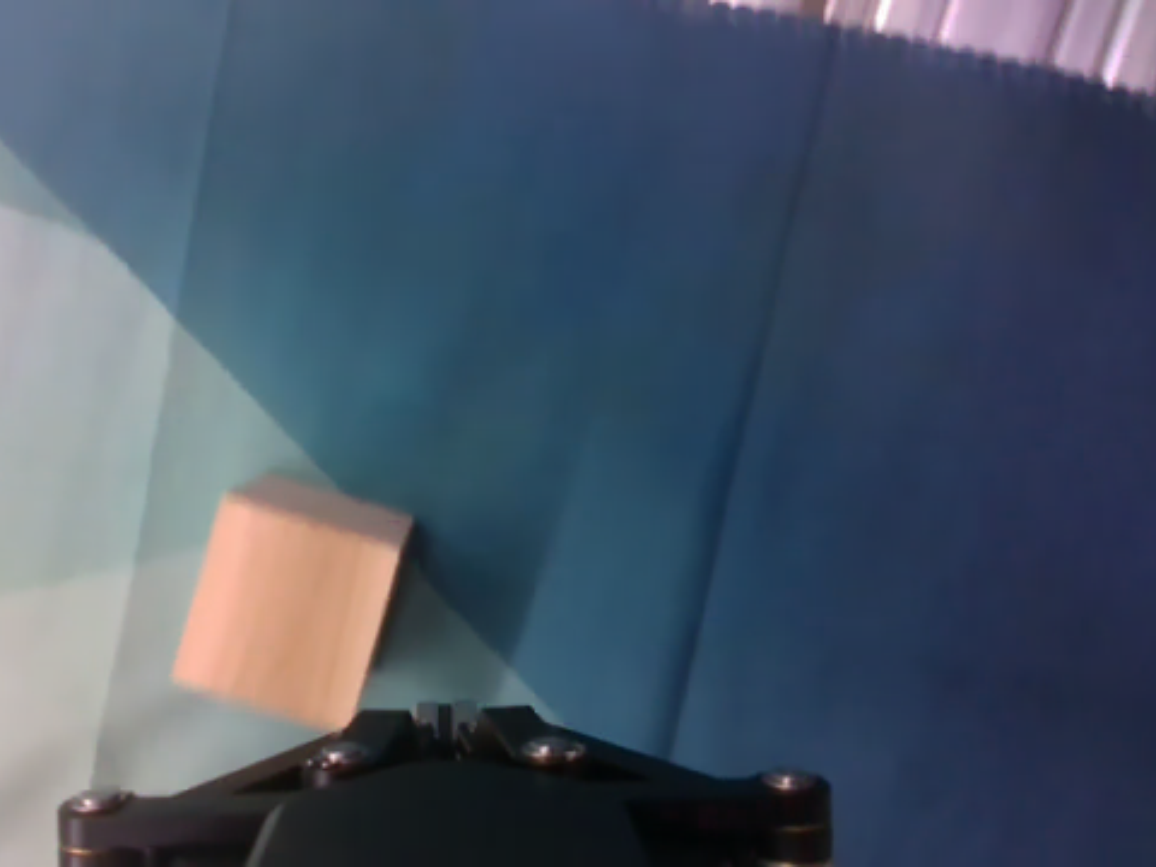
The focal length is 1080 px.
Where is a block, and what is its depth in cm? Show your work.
Location: (304, 550)
Endpoints: (204, 573), (381, 626)
Apparent size = sqrt((381 - 204)^2 + (626 - 573)^2) = 185 px
Real size ≈ 5.7 cm
Distance from the camera = focal length * real size / apparent size = 1080 * 5.7 / 185 = 33.3 cm
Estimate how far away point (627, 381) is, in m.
0.382
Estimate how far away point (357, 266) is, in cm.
38.2
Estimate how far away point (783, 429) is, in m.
0.381
